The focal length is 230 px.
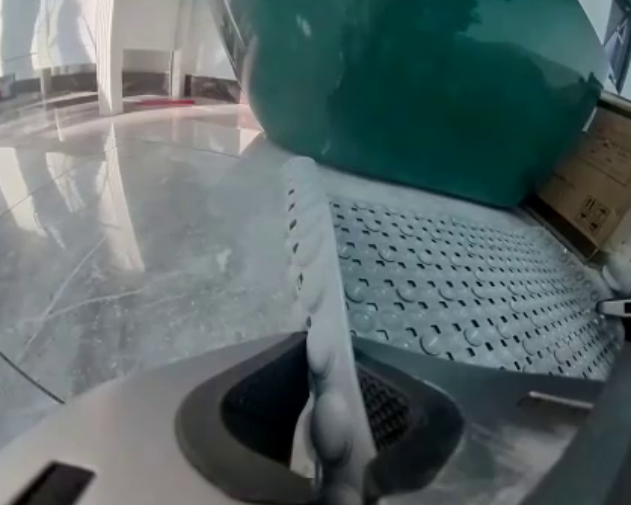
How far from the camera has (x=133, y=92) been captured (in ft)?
2.276

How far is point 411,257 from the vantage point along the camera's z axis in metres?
0.264

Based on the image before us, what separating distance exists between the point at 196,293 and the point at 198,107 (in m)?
0.776

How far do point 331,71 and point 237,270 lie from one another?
0.317 meters

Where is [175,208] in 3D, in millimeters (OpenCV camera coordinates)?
(-157, -46, 230)

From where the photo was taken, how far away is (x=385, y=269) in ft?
0.776

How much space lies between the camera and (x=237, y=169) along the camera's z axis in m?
0.336

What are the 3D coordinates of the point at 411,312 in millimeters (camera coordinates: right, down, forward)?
(87, 57, 201)

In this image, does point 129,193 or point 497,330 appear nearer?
point 497,330

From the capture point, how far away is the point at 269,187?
315 mm

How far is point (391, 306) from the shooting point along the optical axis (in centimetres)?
20.1

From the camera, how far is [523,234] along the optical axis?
45.6 cm

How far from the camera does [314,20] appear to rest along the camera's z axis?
0.220 meters

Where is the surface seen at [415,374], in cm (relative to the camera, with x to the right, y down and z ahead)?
(3.2, 4.0, 6.7)

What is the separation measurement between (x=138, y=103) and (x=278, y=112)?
65.0cm

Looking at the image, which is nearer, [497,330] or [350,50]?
[497,330]

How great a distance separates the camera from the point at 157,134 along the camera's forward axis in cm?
38.5

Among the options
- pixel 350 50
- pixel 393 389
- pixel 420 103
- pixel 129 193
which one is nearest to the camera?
pixel 393 389

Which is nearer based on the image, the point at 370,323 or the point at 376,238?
the point at 370,323

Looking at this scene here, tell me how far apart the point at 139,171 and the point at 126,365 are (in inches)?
11.04

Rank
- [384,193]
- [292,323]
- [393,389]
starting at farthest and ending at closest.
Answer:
1. [384,193]
2. [292,323]
3. [393,389]

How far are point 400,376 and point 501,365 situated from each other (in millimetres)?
192

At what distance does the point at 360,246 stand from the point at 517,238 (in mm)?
415
